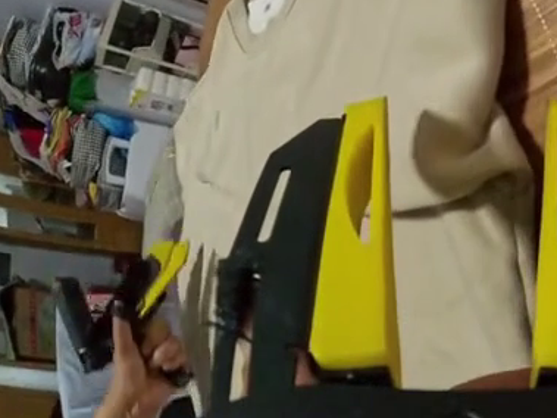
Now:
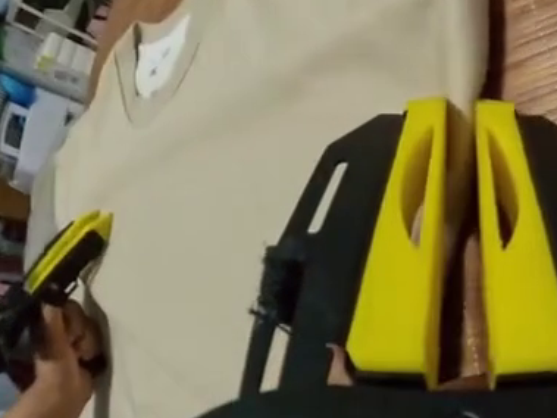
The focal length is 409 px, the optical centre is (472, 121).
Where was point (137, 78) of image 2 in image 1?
[250, 24]
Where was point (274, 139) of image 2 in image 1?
out of view
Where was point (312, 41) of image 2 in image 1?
out of view
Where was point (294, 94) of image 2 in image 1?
out of view
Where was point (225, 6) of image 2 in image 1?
out of view
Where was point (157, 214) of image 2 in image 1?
[284, 98]
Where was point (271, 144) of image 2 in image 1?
out of view
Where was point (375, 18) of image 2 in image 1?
out of view
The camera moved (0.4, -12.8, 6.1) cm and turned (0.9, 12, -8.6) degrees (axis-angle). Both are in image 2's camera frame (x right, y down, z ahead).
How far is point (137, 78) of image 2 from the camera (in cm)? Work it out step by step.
In image 1: (250, 24)
Lens distortion: too large to triangulate
Estimated depth ≈ 38.1 cm
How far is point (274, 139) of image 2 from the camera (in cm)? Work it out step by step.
In image 1: out of view, so can't triangulate
Estimated depth ≈ 22.4 cm
